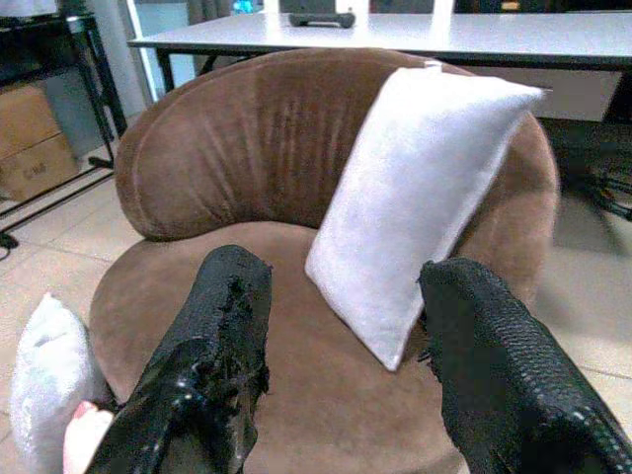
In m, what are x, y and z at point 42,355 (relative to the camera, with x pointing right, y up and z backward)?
(-0.449, -0.199, -0.655)

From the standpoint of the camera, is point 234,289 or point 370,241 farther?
point 370,241

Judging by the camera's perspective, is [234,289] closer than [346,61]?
Yes

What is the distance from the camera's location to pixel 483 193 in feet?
1.644

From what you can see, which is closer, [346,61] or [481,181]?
[481,181]

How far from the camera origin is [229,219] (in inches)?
37.22

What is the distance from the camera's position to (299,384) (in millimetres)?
565

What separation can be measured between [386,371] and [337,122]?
1.628 feet

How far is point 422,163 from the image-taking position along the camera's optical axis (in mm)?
524

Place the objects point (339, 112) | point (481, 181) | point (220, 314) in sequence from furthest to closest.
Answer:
point (339, 112)
point (481, 181)
point (220, 314)

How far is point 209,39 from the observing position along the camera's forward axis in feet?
3.492

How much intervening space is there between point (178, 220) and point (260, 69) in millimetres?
381

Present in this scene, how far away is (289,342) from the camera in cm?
62.2

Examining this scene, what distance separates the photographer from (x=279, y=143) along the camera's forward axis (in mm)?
875

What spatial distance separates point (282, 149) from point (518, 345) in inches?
33.19

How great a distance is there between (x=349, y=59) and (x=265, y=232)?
41.2cm

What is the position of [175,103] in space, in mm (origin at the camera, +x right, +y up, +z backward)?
(-302, 281, -853)

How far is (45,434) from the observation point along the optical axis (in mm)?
615

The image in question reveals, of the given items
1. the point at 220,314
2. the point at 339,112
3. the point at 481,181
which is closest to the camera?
the point at 220,314

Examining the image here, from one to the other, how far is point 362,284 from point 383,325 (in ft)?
0.211

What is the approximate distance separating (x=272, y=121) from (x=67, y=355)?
0.587 metres

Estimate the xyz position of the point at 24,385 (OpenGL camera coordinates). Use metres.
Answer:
(-0.456, -0.235, -0.625)

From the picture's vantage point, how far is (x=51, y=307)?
0.745 m
